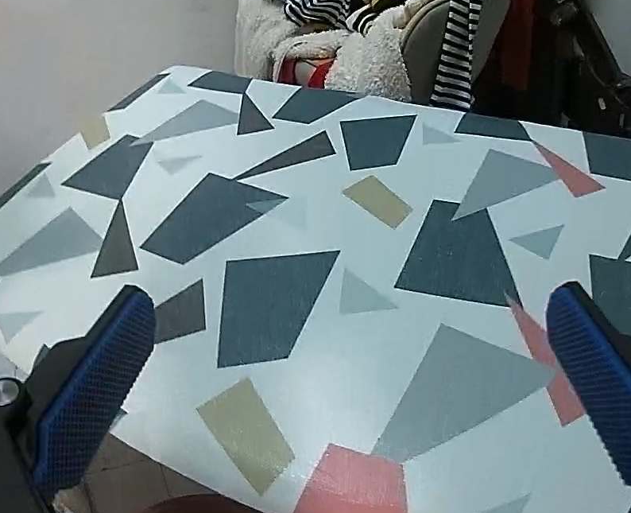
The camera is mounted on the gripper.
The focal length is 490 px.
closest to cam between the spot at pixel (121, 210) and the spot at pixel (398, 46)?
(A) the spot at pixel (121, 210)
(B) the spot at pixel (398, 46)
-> A
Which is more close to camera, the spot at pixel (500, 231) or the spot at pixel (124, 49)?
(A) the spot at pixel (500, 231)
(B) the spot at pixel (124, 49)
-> A
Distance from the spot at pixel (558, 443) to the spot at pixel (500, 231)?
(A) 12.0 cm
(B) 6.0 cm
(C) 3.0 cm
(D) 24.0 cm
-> D
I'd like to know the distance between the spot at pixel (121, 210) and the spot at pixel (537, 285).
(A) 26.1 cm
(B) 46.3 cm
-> B
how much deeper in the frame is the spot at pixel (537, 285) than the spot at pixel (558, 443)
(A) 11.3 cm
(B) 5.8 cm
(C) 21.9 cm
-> A
